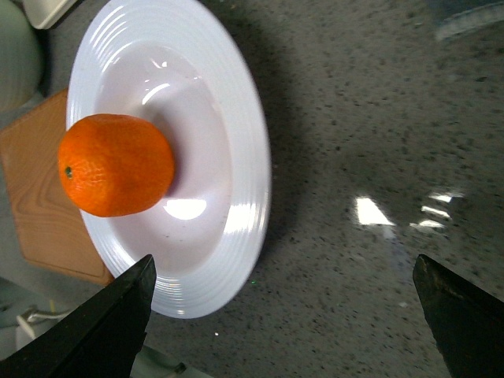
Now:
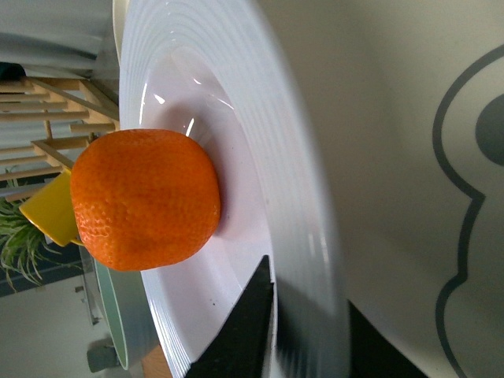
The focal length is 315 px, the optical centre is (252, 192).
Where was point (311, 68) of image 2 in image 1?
out of view
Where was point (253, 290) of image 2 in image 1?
on the gripper
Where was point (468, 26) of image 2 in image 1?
out of view
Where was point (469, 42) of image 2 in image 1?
out of view
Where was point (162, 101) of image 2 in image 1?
out of view
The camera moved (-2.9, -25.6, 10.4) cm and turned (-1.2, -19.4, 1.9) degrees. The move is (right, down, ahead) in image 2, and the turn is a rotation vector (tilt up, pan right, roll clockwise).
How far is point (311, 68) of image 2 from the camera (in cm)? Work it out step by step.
In image 1: out of view, so can't triangulate
Depth: about 8.8 cm
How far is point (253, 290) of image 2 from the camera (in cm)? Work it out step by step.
In image 1: it moves with the camera, so can't triangulate
Depth: about 8.2 cm
